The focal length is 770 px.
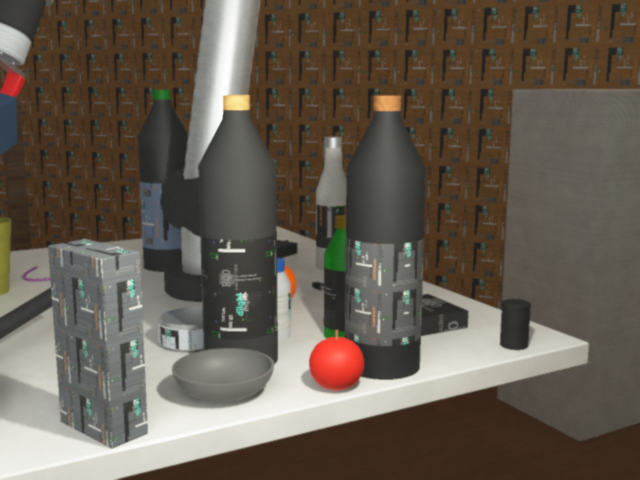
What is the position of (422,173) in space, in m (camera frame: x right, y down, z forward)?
(0.111, -0.072, 0.828)

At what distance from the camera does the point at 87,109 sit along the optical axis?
12.776ft

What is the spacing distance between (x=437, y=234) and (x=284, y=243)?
2013 millimetres

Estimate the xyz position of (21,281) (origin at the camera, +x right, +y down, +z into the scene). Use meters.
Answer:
(-0.495, 0.069, 1.269)

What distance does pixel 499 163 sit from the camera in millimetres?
3238

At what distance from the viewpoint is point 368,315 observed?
84.3 centimetres

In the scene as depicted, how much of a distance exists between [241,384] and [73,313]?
17.8 centimetres

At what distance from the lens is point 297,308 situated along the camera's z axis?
112.1cm

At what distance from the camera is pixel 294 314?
109.2 cm

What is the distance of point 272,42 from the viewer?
3.484m

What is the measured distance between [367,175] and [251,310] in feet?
0.660

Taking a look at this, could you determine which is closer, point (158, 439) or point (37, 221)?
point (158, 439)

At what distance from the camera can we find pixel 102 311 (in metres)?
0.667

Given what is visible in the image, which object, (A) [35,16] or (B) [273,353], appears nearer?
(B) [273,353]

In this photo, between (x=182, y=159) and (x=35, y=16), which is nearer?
(x=35, y=16)

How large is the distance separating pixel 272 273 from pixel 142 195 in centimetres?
52.8

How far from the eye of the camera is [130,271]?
681mm

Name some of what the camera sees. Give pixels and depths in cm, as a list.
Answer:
- bottle (154, 171): 129.9 cm
- box (99, 340): 67.7 cm
